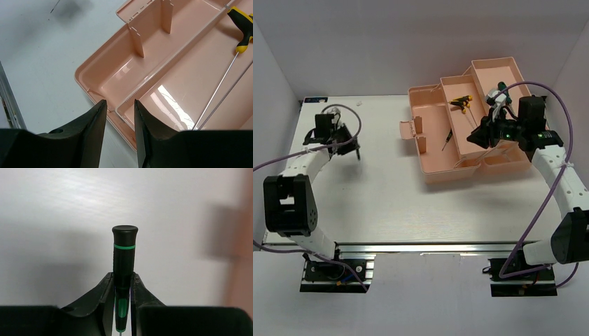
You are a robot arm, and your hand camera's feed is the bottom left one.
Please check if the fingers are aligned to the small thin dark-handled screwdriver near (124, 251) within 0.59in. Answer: No
